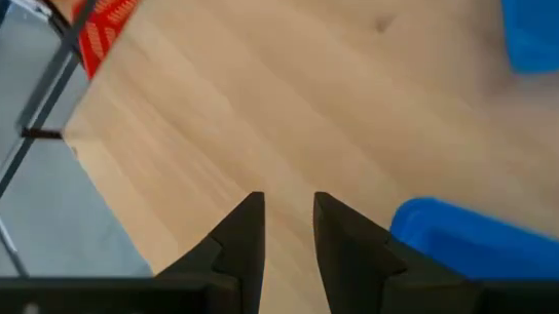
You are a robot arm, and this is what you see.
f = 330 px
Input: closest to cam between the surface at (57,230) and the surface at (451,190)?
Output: The surface at (451,190) is the nearer one.
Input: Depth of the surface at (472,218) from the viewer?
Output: It's about 6.0 inches away.
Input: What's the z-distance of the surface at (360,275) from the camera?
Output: 2.9 inches, roughly.
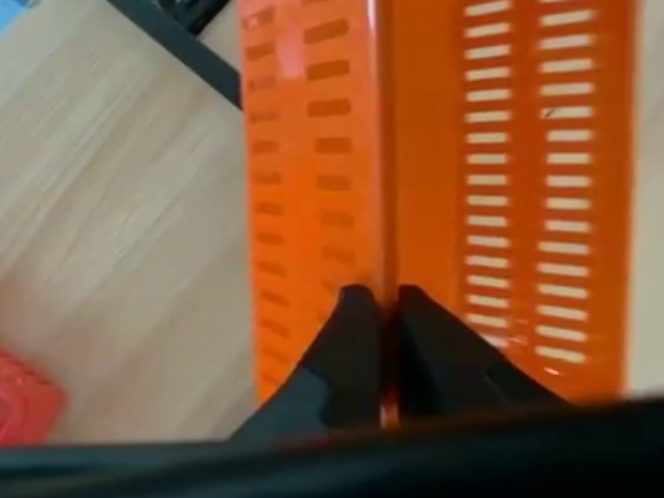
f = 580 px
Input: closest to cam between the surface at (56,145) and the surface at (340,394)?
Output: The surface at (340,394) is the nearer one.
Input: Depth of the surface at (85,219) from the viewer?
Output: It's about 10.0 inches away.
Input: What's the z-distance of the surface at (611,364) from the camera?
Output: 7.5 inches, roughly.
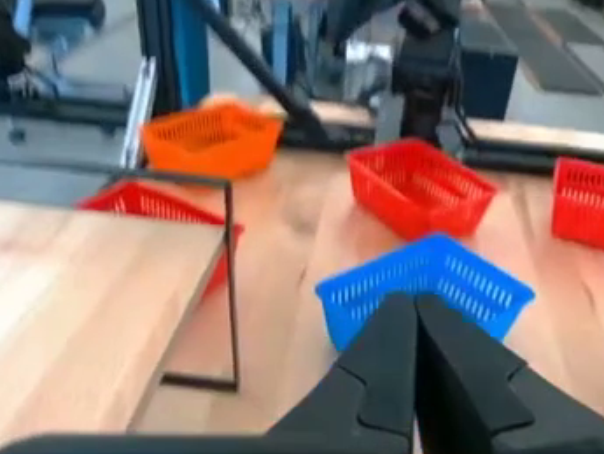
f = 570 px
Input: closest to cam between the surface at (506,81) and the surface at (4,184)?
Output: The surface at (4,184) is the nearer one.
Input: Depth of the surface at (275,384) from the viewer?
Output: It's about 17.7 inches away.
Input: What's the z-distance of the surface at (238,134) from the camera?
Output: 30.7 inches, roughly.
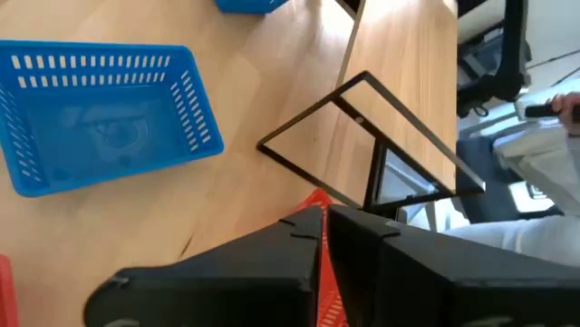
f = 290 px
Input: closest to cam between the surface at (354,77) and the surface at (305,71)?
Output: The surface at (354,77) is the nearer one.
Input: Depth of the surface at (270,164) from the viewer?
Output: It's about 15.5 inches away.
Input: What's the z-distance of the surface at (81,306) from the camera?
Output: 8.8 inches, roughly.
